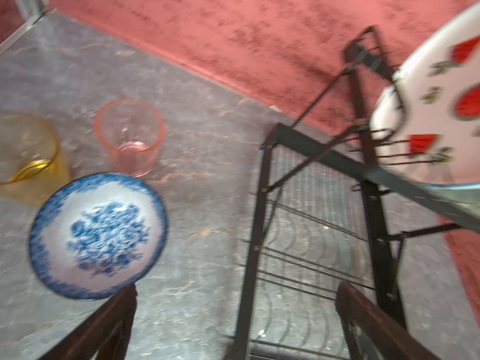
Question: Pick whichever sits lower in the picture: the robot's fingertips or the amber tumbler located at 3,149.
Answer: The robot's fingertips are lower in the picture.

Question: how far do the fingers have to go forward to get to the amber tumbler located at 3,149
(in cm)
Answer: That'd be 17.5 cm.

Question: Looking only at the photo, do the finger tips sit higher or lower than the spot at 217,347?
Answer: The finger tips are higher in the photo.

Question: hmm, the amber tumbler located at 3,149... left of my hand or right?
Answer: Left, that's it.

